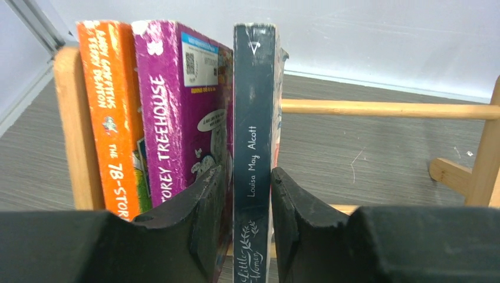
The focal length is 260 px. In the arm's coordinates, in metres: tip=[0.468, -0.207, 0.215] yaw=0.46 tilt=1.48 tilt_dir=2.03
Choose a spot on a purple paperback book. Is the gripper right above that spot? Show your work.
Purple paperback book: at (184, 61)
Spot straight below the gripper: (245, 173)
Offset right in the image ≈ -0.033 m
Offset up in the image ≈ 0.043 m
Image right, in the arm's axes = (cos(yaw), sin(yaw)) = (cos(0.46), sin(0.46)) = (0.896, 0.444)
Image up, in the arm's axes = (-sin(yaw), cos(yaw)) = (-0.444, 0.896)
Move = offset right · image right + offset up · image up = -0.033 · (0.896, 0.444) + 0.043 · (-0.444, 0.896) = (-0.049, 0.024) m
Goal = tip + move = (0.468, -0.207) + (-0.049, 0.024) = (0.419, -0.183) m
Distance to move = √((-0.049)² + 0.024²) = 0.055 m
Lined up (within 0.02 m)? 0.055 ≥ 0.02, so no
